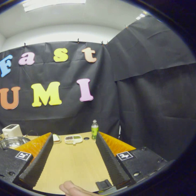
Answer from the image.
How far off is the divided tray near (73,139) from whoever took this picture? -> 69.8cm
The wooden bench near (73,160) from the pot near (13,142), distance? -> 53.1cm
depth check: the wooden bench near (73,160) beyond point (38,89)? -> no
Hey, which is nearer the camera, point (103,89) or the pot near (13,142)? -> the pot near (13,142)
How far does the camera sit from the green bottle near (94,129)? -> 69.6cm
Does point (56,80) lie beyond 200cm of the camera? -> no
